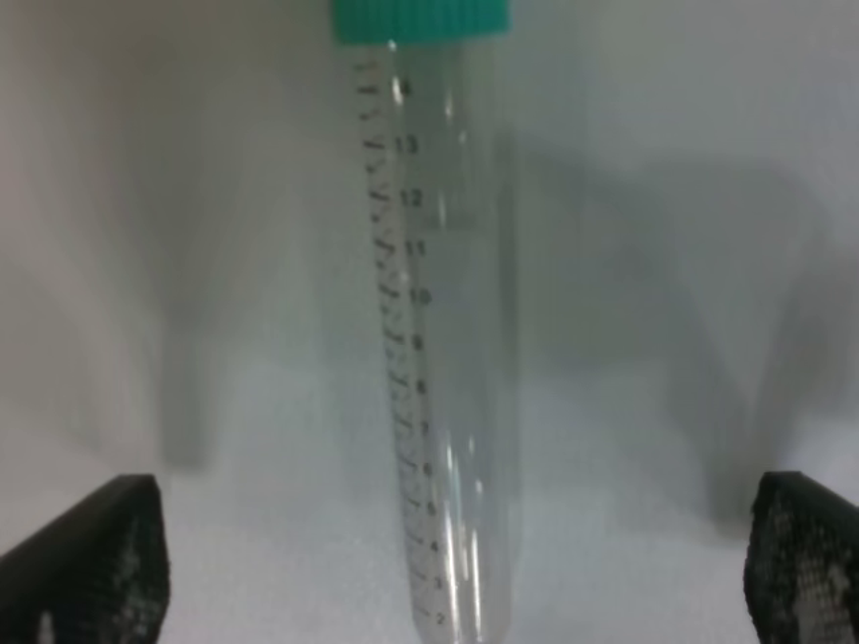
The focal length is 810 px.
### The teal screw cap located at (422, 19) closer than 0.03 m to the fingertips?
No.

